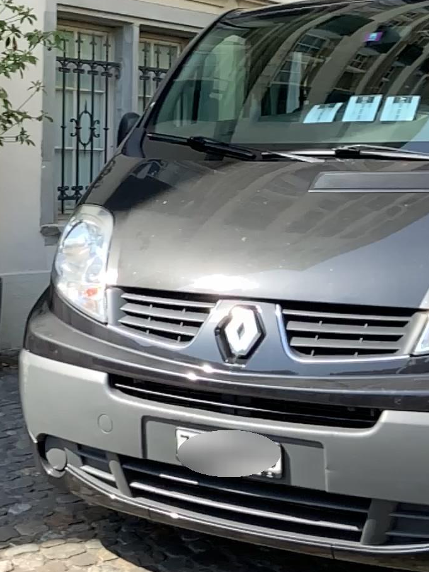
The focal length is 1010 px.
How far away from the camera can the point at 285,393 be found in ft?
8.76

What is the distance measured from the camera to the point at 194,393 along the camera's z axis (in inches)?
109

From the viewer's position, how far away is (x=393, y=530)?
3.09 meters

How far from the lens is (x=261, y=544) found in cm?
329

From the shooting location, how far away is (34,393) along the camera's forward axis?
3.30m

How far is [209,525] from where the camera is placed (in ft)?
10.7

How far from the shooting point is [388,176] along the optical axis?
301cm
